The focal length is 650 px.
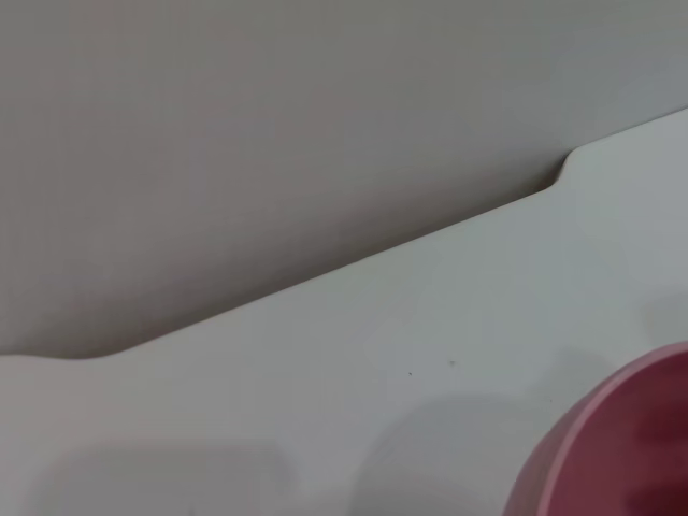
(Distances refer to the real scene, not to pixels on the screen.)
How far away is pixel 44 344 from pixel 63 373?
1.04 inches

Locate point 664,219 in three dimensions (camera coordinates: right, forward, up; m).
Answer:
(0.219, 0.443, 0.028)

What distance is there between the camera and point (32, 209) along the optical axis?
263mm

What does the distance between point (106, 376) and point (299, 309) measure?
0.334ft

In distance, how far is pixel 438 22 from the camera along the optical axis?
0.308 m

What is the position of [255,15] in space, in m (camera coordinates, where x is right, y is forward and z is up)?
(-0.031, 0.252, 0.094)

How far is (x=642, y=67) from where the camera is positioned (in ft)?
1.465

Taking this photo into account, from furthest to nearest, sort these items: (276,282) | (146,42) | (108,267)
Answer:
(276,282)
(108,267)
(146,42)

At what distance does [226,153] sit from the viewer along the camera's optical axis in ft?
0.973

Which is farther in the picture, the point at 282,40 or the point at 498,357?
the point at 498,357

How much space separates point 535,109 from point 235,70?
0.730 feet

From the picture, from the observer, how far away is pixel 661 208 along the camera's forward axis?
451 millimetres

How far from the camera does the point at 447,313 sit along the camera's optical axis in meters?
0.364

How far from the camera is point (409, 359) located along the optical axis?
34.0cm

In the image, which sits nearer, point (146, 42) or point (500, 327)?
point (146, 42)

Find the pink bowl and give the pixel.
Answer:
(629, 446)

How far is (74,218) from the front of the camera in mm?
278

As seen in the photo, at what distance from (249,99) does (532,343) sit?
0.199 metres
